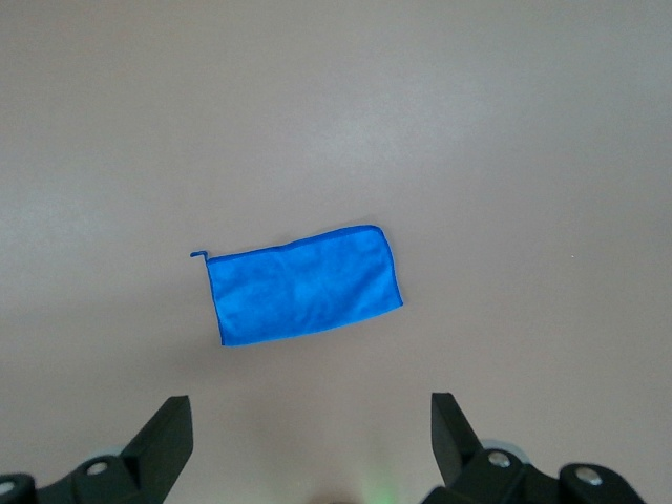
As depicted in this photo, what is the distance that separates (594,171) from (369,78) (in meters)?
0.38

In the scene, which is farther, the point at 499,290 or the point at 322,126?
the point at 499,290

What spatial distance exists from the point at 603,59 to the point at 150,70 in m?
0.67

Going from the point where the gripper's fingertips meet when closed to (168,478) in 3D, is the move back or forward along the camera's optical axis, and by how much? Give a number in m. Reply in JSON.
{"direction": "back", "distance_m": 0.035}

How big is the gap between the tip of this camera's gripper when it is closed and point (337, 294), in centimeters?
48.7

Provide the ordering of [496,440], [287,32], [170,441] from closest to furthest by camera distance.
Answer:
[170,441], [287,32], [496,440]

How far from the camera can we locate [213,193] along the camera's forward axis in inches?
24.79

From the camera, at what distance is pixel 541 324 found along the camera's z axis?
662 millimetres

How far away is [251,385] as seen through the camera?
0.68 meters

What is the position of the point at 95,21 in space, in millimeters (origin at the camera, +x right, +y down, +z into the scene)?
(-357, -340, 590)

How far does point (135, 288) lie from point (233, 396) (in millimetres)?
239

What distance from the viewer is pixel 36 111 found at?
0.61 m

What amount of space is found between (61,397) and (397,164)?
0.68 metres

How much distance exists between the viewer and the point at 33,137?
61.4cm

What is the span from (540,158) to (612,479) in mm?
616

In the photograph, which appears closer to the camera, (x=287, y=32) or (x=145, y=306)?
(x=287, y=32)

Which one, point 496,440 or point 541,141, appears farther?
point 496,440

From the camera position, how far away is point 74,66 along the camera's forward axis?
599mm

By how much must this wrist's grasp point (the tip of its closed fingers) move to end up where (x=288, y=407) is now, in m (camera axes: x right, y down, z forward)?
(-0.074, 0.200, 0.519)

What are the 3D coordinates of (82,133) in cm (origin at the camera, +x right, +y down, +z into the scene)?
(-39.0, -18.3, 61.4)

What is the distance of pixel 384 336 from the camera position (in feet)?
2.18

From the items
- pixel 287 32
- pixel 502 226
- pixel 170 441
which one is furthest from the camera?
pixel 502 226

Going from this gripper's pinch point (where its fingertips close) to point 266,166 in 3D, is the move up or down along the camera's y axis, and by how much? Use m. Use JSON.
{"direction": "up", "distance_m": 0.194}

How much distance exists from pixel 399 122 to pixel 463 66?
0.12 meters

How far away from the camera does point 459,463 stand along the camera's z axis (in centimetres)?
11.5

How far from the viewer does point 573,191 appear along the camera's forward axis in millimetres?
629

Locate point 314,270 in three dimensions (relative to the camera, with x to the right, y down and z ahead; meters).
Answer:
(-0.038, 0.026, 0.645)
